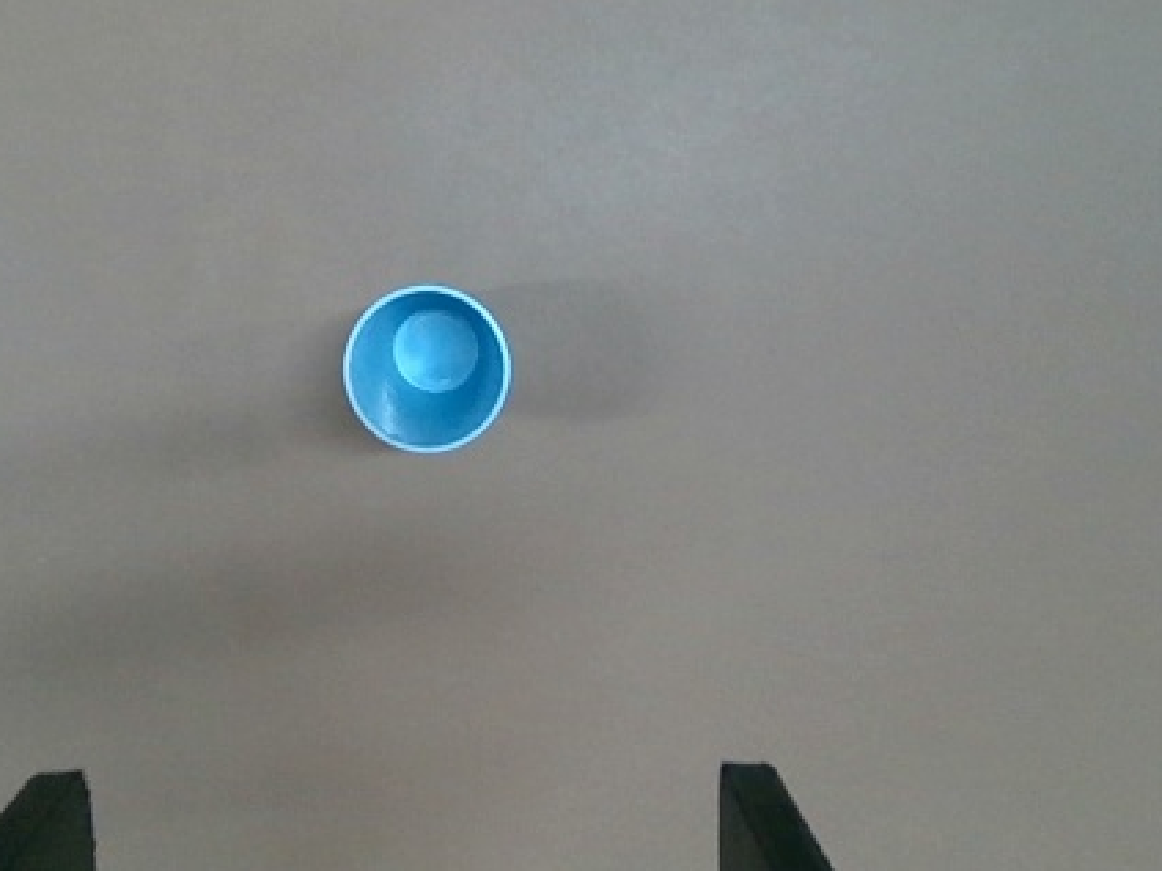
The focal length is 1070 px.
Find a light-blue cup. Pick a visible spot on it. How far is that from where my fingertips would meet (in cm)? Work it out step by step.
Where the fingertips would meet: at (406, 784), depth: about 16.4 cm
Light-blue cup: at (429, 358), depth: about 59.4 cm
Ahead = object depth - fingertip depth = 59.4 - 16.4 = 43.0 cm
Right of the fingertips: about -1.5 cm
Down from the fingertips: about -8.1 cm
Total distance = sqrt(ahead^2 + right^2 + down^2) = sqrt(43.0^2 + (-1.5)^2 + (-8.1)^2) = 43.8 cm
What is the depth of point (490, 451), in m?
0.611
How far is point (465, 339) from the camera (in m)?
0.589
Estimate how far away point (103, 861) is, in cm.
65.0
